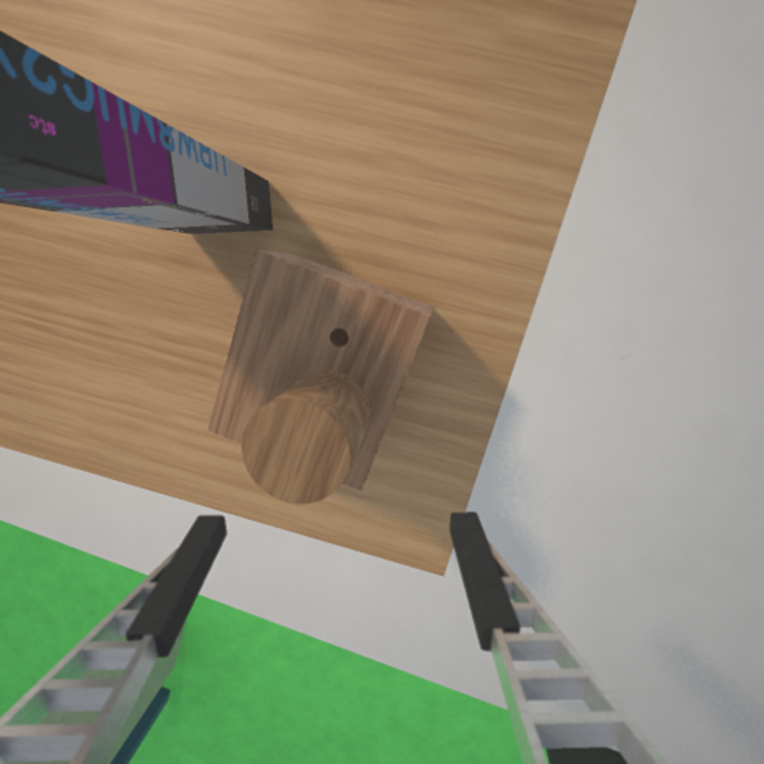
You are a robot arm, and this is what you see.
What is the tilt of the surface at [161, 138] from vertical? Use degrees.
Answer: about 0 deg
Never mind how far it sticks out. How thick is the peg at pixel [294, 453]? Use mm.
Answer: about 40 mm
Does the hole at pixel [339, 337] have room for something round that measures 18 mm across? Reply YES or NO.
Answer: NO
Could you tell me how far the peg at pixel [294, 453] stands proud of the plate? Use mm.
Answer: about 50 mm
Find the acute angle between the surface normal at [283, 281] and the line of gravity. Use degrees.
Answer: about 0 deg
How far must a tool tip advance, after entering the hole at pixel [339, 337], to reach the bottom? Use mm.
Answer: about 8 mm
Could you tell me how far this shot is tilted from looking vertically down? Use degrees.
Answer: about 16 deg
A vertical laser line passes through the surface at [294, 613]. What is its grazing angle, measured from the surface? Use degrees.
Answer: about 90 deg
